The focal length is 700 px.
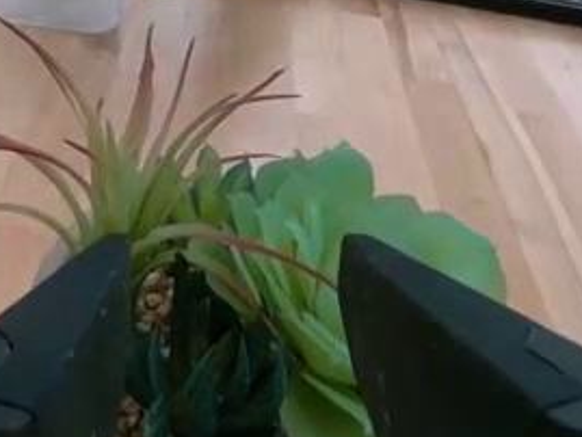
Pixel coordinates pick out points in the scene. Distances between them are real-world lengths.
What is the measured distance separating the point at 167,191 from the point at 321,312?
0.162ft

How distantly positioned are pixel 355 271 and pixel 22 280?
11.67 inches

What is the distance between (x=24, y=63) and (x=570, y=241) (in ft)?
1.308

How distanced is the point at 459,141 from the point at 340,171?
36.2 centimetres

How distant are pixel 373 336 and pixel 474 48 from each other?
2.061 feet

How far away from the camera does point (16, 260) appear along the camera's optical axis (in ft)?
1.199

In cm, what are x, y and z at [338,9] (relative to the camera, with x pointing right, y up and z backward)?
(4.4, 20.1, -67.9)

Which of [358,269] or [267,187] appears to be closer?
[358,269]

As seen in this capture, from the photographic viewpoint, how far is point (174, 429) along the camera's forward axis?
178 millimetres

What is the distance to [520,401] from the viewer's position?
0.067 metres

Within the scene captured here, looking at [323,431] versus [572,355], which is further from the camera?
[323,431]

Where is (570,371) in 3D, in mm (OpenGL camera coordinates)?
(25, -14, -71)

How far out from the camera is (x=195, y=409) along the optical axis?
17.3cm

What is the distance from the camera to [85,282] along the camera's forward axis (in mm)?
84

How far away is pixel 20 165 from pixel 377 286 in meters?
0.371

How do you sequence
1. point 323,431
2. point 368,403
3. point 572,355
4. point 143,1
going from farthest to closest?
point 143,1
point 323,431
point 368,403
point 572,355

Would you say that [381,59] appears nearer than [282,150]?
No

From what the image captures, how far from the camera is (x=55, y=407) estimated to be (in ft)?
0.204

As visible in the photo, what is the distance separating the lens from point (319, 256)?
0.643 ft

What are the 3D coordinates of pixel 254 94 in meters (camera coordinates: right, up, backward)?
(-0.028, 0.091, -0.513)

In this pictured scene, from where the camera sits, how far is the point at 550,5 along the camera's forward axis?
0.760m

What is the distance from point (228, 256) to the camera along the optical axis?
0.181m

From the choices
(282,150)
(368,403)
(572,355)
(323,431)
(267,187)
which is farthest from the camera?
(282,150)
